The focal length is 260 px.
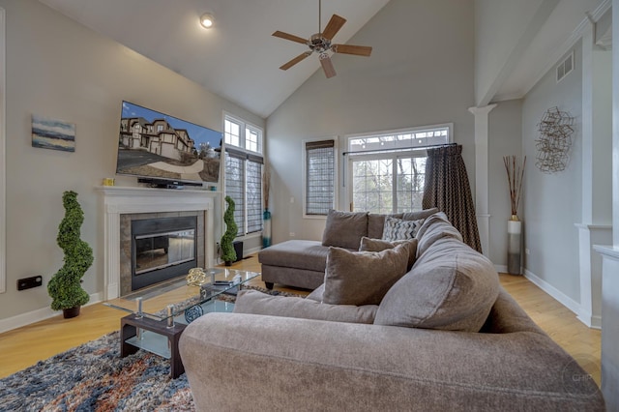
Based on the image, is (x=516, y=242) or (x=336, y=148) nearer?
(x=516, y=242)

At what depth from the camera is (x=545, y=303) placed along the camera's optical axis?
9.34 feet

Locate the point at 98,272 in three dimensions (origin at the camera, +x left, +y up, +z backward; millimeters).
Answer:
(2346, -736, -2902)

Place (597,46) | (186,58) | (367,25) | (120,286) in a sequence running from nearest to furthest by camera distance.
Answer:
1. (597,46)
2. (120,286)
3. (186,58)
4. (367,25)

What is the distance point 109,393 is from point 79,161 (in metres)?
2.37

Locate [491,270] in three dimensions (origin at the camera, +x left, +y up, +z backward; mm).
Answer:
(-613, -216, -879)

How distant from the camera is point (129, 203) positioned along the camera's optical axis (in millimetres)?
3119

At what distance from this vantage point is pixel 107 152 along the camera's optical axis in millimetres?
2998

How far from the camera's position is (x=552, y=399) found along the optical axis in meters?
0.55

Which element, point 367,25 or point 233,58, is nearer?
point 233,58

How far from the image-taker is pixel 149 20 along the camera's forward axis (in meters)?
3.00

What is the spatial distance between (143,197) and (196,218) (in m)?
0.93

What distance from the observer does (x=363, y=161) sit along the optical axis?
492cm

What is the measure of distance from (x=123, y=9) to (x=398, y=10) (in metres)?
4.13

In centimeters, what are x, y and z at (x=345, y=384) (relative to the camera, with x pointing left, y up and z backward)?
(-9, -46, -67)

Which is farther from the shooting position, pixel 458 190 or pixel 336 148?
pixel 336 148

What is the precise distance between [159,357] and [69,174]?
2.14 metres

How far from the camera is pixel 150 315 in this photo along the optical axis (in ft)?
5.89

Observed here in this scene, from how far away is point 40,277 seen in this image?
2.48m

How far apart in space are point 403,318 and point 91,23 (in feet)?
13.0

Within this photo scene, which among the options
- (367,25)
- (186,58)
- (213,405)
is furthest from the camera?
(367,25)

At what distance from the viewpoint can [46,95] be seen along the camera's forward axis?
251cm

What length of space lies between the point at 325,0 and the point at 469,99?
2.68 m
